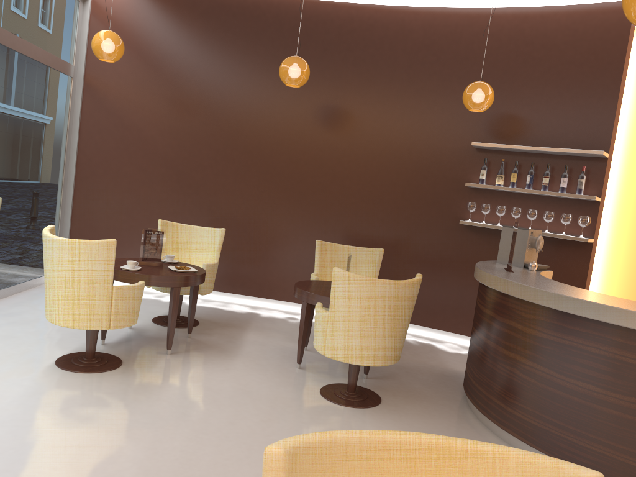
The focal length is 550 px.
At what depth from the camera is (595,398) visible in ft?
10.6

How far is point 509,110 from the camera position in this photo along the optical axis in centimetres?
609

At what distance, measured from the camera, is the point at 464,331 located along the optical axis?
20.8ft

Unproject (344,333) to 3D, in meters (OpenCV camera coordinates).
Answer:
(0.19, 0.67, 3.88)

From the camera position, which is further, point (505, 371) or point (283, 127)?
point (283, 127)

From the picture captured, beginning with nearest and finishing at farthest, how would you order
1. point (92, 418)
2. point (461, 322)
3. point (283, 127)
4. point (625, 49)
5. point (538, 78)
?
point (92, 418), point (625, 49), point (538, 78), point (461, 322), point (283, 127)

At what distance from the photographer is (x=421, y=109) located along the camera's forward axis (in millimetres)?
6452

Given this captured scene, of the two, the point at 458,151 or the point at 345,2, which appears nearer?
the point at 458,151

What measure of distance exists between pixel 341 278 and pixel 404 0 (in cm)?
415

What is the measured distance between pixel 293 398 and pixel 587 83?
4.37m

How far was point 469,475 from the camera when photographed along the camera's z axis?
129cm

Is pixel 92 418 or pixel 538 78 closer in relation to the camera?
pixel 92 418

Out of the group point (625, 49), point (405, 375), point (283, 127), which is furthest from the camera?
point (283, 127)

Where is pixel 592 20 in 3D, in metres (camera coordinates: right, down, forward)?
(2.82, -2.24, 5.66)

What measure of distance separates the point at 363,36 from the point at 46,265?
4.46m

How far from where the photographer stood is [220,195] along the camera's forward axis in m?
6.90

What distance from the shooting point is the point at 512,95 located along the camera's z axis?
19.9 ft

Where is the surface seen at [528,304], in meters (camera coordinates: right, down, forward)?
(1.39, 0.44, 3.64)

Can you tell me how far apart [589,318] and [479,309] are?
1085 millimetres

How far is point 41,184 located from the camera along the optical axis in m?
6.25

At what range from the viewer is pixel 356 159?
21.9 feet

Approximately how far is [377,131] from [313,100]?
0.88m

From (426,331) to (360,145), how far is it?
238 centimetres
